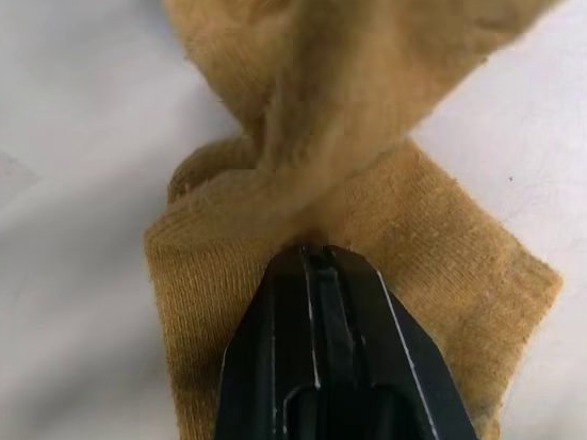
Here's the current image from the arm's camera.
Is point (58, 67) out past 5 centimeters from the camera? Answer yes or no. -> Yes
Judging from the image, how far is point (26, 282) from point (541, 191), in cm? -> About 13.7 centimeters
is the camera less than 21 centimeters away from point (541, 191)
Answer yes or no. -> Yes
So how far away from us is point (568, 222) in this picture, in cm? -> About 11.7 centimeters
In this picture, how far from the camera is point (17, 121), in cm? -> About 11.5 centimeters
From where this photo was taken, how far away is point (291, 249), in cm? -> About 9.0 centimeters
